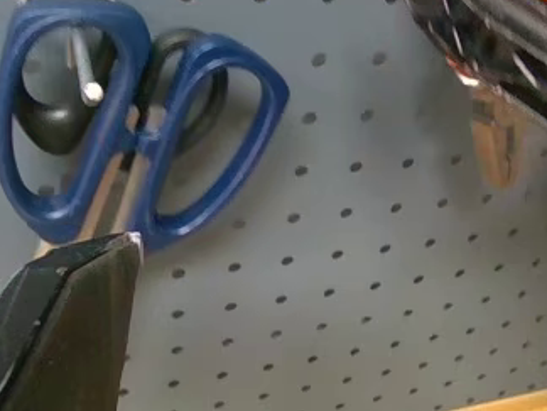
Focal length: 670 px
I want to know how far the point at (80, 356) is from the camera. 81 millimeters
Which of the point at (115, 291) and the point at (2, 100) is at the front, depth-wise? The point at (115, 291)
What depth would a depth sensor at the camera report for the point at (296, 291)? 317 millimeters
How far is it from the point at (80, 356) over to the point at (296, 291)? 240 millimeters
Calculate the distance from the point at (458, 41) to the point at (2, 100). 131 millimeters
How far away does the point at (458, 41) sit from the point where this was shot? 194 millimeters
How far is the point at (134, 29) from me, looking through this camera? 179 millimeters
Tell me the distance from the viewpoint to the point at (306, 405). 376 millimeters
